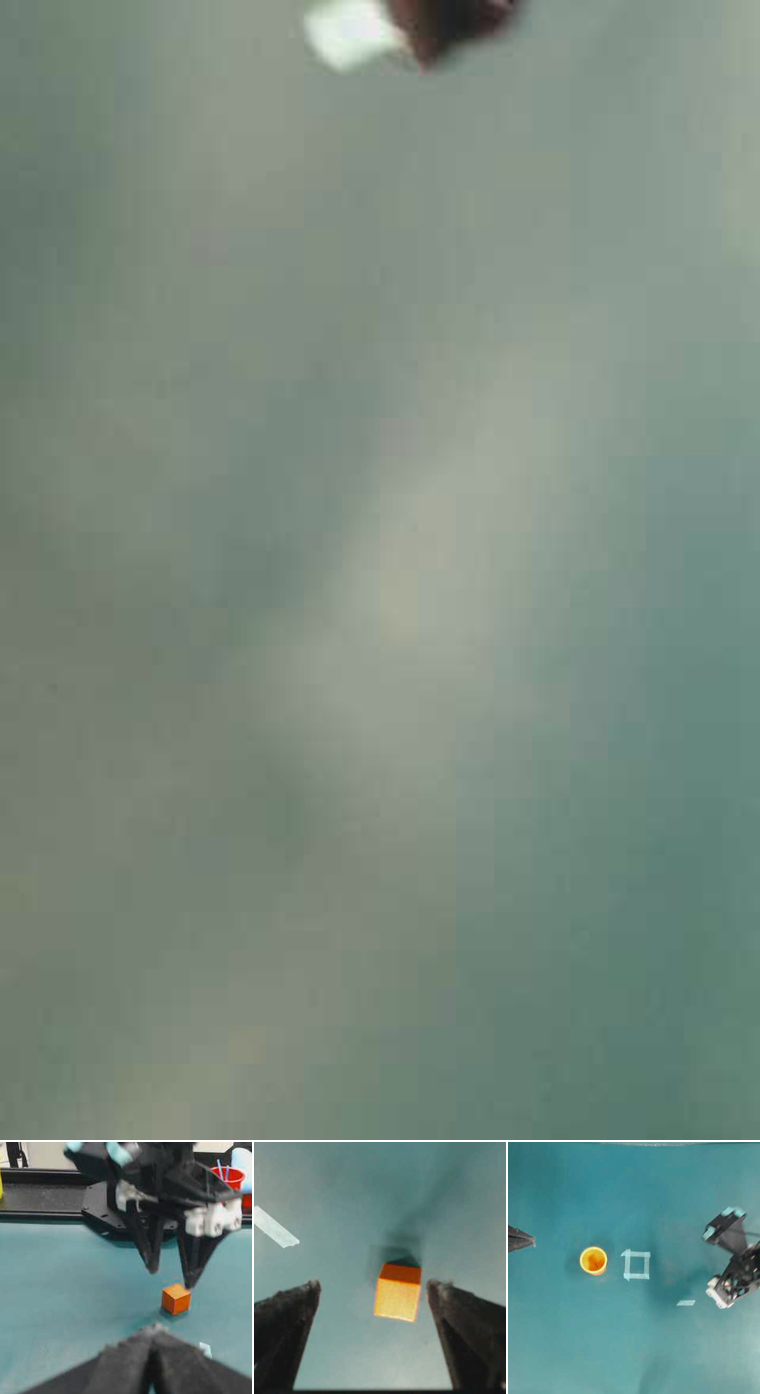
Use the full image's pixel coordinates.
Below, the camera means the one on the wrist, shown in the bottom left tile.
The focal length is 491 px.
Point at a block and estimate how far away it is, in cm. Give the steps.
Pixel: (176, 1299)
Edges: (176, 1284), (176, 1315)
Size in the image = 1315 - 1284 = 31 px
Actual size ≈ 3.5 cm
Depth = focal length · actual size / size in the image = 491 · 3.5 / 31 = 55.4 cm
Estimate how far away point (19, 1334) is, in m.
0.524
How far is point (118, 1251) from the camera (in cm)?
66.1
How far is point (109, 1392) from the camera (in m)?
0.077
